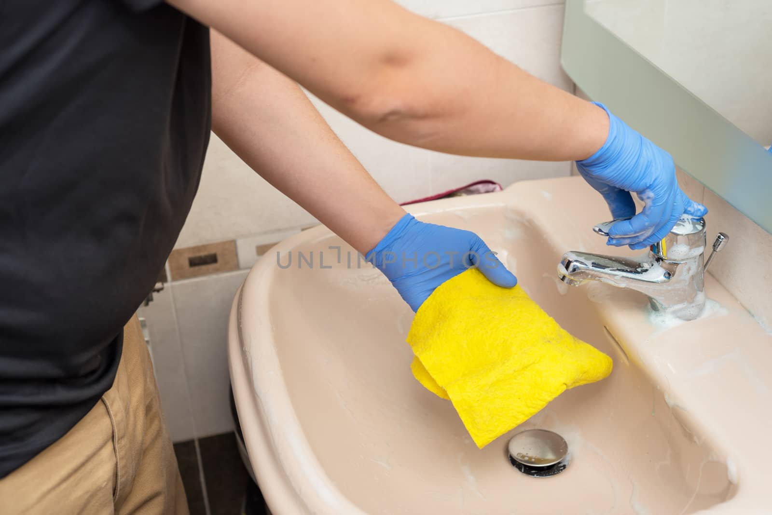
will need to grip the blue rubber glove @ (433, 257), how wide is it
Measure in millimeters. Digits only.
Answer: 95
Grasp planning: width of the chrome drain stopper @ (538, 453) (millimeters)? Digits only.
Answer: 62
